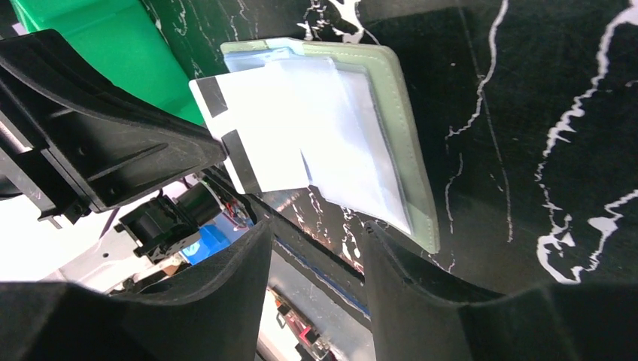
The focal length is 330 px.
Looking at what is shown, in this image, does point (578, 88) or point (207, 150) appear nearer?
point (578, 88)

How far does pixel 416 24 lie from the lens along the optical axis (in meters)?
0.111

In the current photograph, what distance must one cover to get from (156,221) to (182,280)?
0.436 meters

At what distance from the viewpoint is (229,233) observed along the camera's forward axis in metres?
0.819

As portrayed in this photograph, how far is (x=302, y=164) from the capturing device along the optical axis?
0.199 meters

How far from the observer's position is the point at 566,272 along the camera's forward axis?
0.131 m

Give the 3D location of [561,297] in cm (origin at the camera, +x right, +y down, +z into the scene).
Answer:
(2.4, 1.1, 3.2)

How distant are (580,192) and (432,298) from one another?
0.081m

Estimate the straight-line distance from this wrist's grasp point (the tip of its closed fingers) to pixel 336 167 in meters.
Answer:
0.042

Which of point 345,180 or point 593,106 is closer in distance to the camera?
point 593,106

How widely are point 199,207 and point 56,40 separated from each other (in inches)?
13.54

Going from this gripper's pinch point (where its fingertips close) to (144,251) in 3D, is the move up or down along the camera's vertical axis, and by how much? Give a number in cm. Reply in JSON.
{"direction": "down", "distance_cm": 7.5}

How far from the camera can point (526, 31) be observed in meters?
0.089

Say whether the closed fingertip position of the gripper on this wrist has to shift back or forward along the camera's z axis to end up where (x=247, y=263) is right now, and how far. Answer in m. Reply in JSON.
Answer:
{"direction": "back", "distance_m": 0.050}

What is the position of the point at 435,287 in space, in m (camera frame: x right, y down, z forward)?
(0.026, 0.023, 0.073)

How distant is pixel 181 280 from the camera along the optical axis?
8.0 centimetres

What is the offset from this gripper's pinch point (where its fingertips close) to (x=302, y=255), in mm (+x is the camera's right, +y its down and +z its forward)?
(-15, 77, 282)

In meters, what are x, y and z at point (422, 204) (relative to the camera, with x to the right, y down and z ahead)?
(0.047, 0.010, 0.149)

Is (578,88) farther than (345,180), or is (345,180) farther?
(345,180)

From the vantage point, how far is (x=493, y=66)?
0.333 ft

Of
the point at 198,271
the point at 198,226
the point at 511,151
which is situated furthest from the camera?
the point at 198,226

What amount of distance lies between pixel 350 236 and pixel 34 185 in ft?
0.679

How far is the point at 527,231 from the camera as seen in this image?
132 mm

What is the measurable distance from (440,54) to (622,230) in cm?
8.2

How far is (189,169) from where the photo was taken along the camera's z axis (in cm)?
21.0

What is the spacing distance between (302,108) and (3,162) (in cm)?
15.5

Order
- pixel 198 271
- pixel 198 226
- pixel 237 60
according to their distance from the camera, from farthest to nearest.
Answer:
1. pixel 198 226
2. pixel 237 60
3. pixel 198 271
